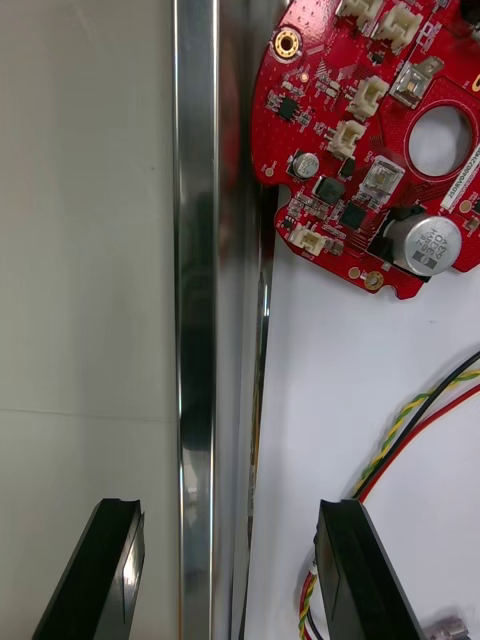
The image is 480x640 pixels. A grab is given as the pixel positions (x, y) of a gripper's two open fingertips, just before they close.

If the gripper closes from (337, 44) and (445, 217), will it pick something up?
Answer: No

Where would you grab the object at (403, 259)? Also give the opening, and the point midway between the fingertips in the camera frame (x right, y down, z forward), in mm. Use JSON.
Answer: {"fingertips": [[384, 299], [436, 173]], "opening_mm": 37, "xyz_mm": [51, -23, 112]}

